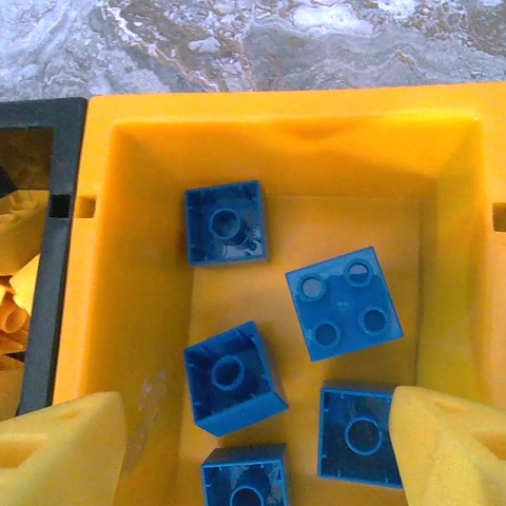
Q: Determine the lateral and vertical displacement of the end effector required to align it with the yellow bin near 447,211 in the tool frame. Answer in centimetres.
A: 6.1 to the right; 2.9 up
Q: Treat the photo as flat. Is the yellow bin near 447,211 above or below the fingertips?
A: above
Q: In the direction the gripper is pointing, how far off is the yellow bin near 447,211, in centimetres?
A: 5.4
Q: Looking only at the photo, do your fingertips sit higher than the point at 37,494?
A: yes
